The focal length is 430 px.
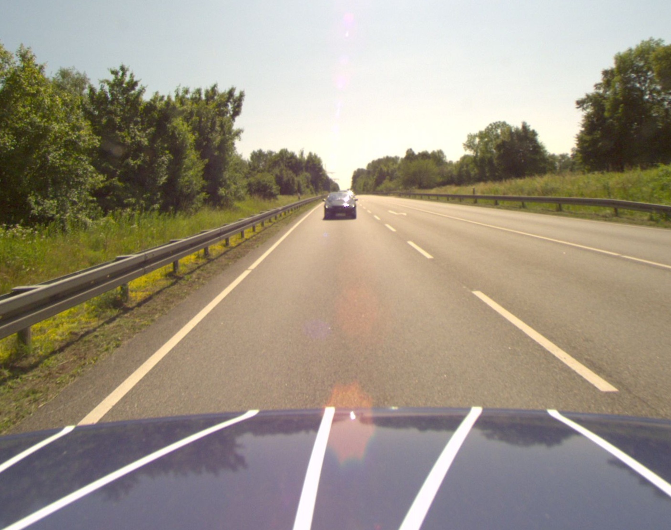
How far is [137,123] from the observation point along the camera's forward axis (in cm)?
1527

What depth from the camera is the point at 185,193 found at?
18185 mm

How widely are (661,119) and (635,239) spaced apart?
1021 inches

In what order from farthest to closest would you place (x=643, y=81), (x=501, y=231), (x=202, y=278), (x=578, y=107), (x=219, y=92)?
(x=578, y=107) > (x=643, y=81) > (x=219, y=92) > (x=501, y=231) > (x=202, y=278)

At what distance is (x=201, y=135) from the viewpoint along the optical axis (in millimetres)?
21612

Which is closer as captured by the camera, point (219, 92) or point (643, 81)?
point (219, 92)

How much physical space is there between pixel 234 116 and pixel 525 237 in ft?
57.9

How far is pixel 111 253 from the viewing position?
9.62 metres

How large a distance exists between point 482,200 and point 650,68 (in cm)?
1548

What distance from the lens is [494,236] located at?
42.9 feet

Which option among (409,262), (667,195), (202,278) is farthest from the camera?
(667,195)

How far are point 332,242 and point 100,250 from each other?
6.41 meters

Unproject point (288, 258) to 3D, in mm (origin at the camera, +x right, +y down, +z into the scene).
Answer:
(-1180, -206, 10675)

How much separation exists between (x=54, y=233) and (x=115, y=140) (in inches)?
182

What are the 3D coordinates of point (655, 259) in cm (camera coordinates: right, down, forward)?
(640, -15, 890)

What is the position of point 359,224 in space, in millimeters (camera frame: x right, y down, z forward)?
(1019, -1847, 19139)

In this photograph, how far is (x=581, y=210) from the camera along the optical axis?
21159mm

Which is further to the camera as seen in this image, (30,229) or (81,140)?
(81,140)

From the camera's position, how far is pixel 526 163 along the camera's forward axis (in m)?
59.8

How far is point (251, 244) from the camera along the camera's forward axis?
522 inches

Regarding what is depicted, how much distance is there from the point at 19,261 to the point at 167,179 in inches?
367

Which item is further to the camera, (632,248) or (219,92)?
(219,92)

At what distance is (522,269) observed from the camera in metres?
8.32
